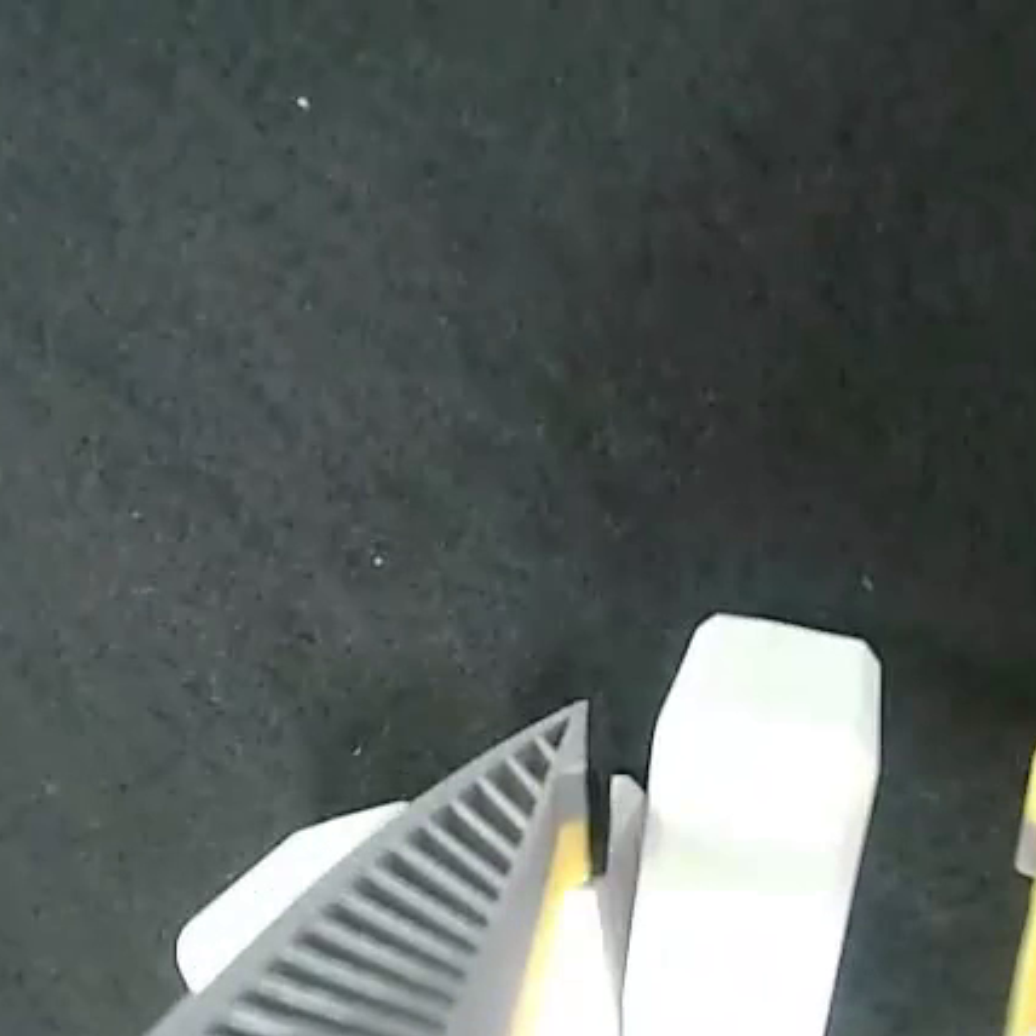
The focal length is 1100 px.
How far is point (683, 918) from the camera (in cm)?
10.7
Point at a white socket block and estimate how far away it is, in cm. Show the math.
Location: (763, 773)
Edges: (643, 852), (849, 893)
Span in pixels = sqrt((849 - 643)**2 + (893 - 852)**2) = 210 px
Physical span ~ 2.0 cm
Distance = focal length * physical span / span in pixels = 1100 * 2.0 / 210 = 10.5 cm
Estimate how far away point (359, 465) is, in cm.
14.1
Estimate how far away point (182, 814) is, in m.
0.156
